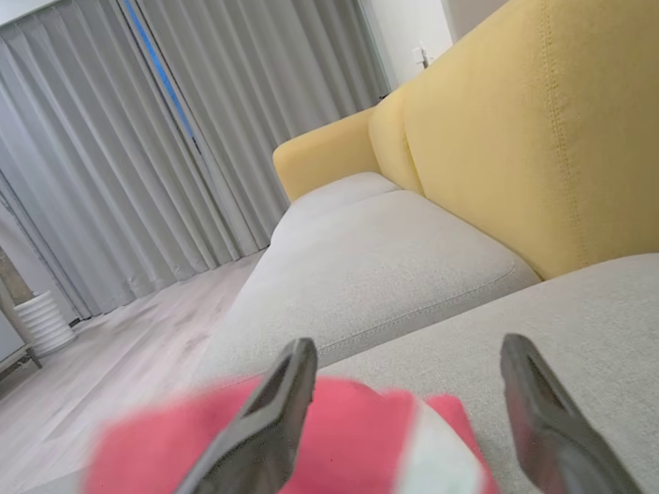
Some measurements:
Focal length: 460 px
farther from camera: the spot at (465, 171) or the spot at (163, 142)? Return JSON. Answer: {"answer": "spot at (163, 142)"}
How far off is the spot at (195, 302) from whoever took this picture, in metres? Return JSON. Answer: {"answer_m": 2.88}
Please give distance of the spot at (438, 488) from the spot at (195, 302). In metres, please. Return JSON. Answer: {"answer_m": 2.83}
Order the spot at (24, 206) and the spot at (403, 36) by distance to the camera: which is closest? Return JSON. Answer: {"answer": "spot at (403, 36)"}
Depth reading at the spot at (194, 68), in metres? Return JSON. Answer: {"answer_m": 3.58}
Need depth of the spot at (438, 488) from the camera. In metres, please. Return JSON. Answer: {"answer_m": 0.19}
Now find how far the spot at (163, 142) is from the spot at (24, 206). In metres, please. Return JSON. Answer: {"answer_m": 1.11}
